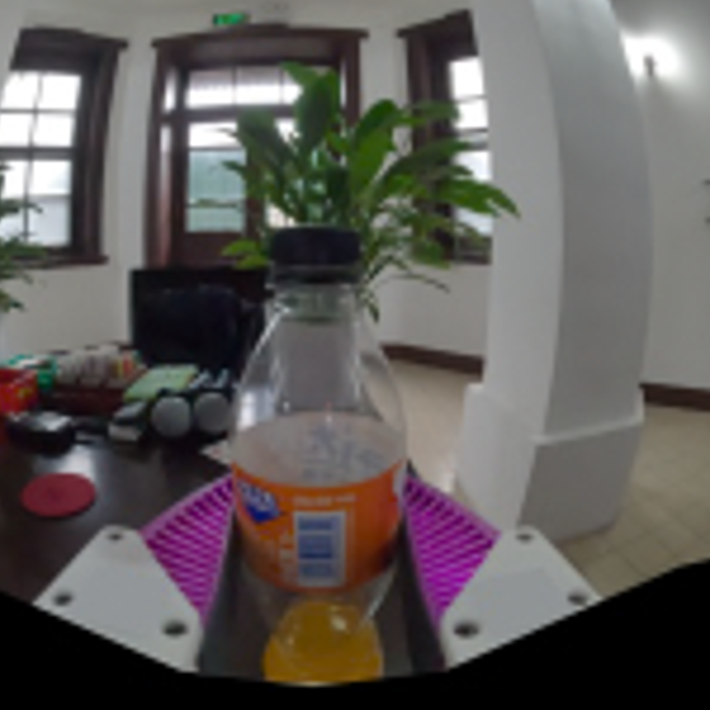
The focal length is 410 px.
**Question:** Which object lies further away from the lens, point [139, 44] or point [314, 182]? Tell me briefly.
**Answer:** Farther: point [139, 44]

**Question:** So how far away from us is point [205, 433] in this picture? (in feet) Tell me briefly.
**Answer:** 1.7 ft from the camera.

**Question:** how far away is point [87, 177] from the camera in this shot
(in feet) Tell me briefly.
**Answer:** I'd estimate 9.0 ft.

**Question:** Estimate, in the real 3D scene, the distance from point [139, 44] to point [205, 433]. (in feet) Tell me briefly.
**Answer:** About 13.0 ft apart.

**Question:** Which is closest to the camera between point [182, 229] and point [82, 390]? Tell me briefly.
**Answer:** Closer: point [82, 390]

